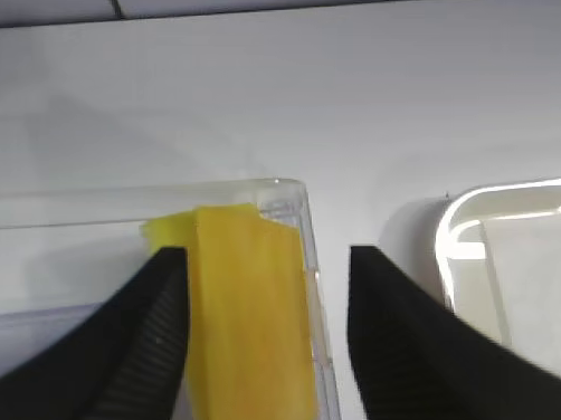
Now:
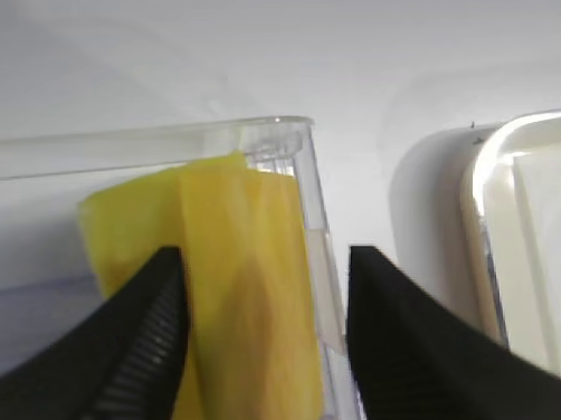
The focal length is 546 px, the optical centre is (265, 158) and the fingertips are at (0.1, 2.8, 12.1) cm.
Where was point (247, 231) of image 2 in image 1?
[251, 263]
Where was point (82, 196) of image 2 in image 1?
[137, 237]
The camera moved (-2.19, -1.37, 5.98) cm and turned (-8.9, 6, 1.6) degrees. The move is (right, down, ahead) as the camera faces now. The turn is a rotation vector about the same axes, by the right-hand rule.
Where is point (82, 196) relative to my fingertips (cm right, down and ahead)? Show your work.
Same point in image 1: (137, 237)
Lens distortion: small
Without the rotation = (137, 237) rotated by (8.9, -6, -1.6) degrees = (78, 157)
Disparity in y = 157 - 196 = -39 px
Pixels from centre = 157 - 158 = -1 px
Depth = (focal length × move down - pixels from centre × move ahead) / disparity = (546 × (-1.37) - (-1) × 5.98) / (-39) = (-748.02 - (-5.98)) / (-39) = -742.04 / (-39) = 19.0 cm
Right of the camera = (x - centre x) × depth / focal length = (82 - 265) × 19.0 / 546 = -6.4 cm
Down from the camera = (y - centre y) × depth / focal length = (196 - 158) × 19.0 / 546 = 1.3 cm
Offset = (right, down, depth) - fingertips = (-6.4, 1.3, 19.0) - (0.1, 2.8, 12.1) = (-6.5, -1.5, 6.9) cm
Between the fingers? no
